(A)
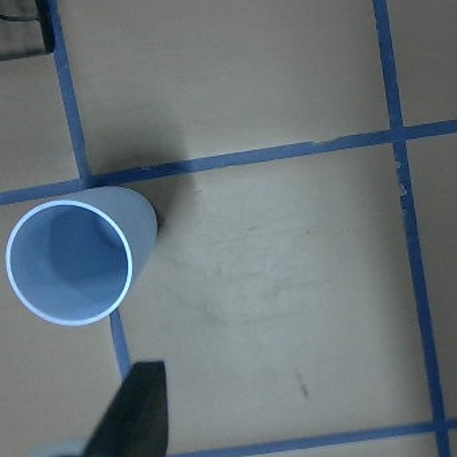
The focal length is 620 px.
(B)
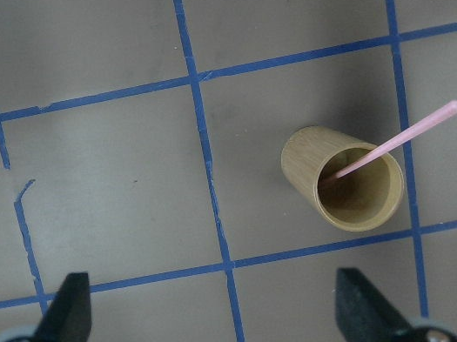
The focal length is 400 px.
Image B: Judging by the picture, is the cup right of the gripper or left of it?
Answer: right
